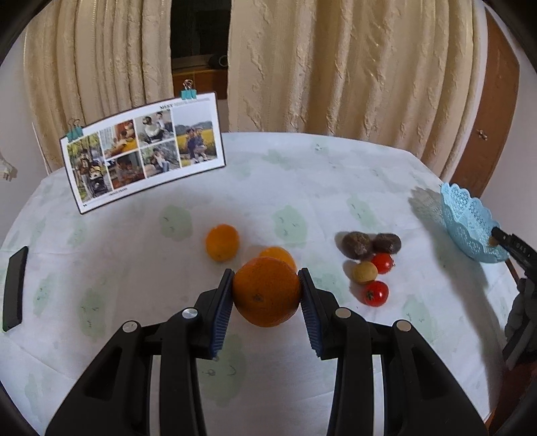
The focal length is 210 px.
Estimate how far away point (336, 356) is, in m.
0.07
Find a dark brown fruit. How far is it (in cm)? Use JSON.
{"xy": [386, 242], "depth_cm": 22.6}
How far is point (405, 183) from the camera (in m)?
0.39
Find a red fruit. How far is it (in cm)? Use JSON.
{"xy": [375, 292], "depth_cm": 18.0}
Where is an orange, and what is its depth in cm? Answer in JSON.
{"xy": [267, 291], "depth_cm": 9.7}
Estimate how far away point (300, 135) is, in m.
0.45
